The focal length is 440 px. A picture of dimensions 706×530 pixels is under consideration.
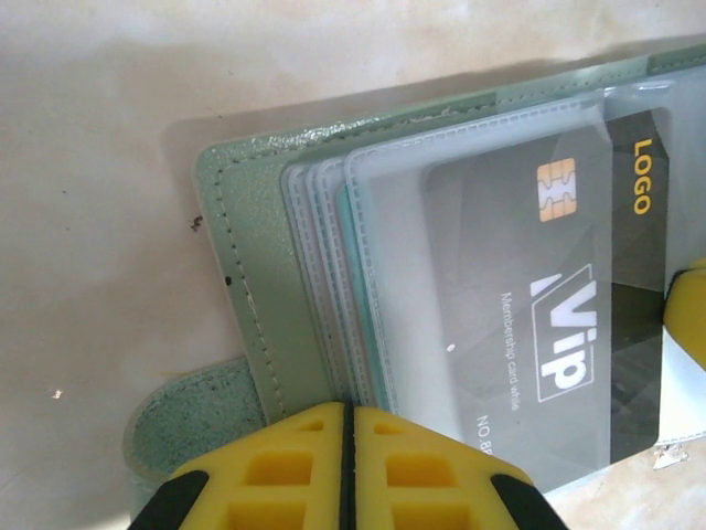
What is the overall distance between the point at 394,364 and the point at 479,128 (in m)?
0.048

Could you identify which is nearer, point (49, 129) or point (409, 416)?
point (49, 129)

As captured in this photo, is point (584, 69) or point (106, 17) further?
point (584, 69)

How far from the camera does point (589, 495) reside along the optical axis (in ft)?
0.449

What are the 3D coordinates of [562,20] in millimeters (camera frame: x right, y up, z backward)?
(45, 51, -89)

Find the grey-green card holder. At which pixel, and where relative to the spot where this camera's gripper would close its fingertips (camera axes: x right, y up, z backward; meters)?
[265, 288], offset (-0.015, 0.031, 0.014)

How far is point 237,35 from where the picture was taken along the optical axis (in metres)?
0.071

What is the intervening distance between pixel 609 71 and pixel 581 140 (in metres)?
0.022

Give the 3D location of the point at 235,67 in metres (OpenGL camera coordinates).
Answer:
(-0.019, 0.034, -0.073)

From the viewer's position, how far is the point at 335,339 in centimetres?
8.4

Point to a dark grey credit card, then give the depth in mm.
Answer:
[519,298], 90 mm

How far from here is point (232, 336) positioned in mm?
85

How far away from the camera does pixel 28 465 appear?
0.261 ft

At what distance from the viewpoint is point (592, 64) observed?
9.4cm

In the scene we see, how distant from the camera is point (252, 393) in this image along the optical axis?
0.286 ft

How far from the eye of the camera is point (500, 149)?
81 millimetres

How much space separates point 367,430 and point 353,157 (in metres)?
0.048

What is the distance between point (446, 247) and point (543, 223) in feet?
0.072
